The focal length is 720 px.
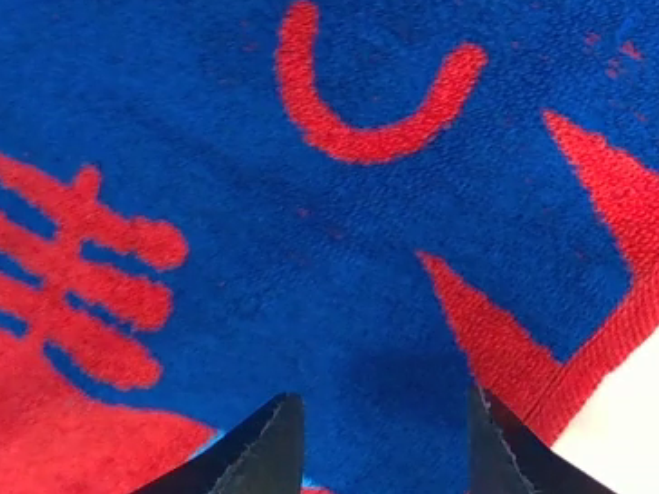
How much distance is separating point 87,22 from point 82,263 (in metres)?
0.054

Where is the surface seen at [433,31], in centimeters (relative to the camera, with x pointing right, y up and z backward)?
(2.0, 4.0, -13.5)

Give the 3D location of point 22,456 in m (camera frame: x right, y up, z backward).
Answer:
(-0.083, -0.057, -0.199)

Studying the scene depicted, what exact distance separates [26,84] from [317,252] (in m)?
0.073

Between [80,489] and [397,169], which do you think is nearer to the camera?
[397,169]

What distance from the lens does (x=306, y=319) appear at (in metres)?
0.161

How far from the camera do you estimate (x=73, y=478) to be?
7.76 inches

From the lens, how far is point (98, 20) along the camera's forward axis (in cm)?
15.5

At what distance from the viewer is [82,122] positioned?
164 millimetres

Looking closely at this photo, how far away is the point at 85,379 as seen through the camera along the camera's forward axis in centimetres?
18.5

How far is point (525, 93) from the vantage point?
0.438 feet

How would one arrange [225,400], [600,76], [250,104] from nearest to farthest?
[600,76], [250,104], [225,400]

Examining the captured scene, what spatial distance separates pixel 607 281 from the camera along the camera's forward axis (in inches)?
5.48

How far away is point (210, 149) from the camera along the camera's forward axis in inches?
6.15

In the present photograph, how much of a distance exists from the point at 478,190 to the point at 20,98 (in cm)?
10.2

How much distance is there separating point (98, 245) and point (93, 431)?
0.171ft

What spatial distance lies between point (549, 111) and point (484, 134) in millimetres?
13

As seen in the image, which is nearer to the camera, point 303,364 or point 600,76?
point 600,76

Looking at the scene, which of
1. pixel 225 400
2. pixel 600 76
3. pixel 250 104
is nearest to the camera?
pixel 600 76

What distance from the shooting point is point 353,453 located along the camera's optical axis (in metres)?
0.169

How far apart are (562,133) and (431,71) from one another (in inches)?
1.07

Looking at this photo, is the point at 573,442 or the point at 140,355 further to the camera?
the point at 140,355

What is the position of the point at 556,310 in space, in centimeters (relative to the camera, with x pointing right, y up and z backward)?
(4.7, -1.3, -14.4)
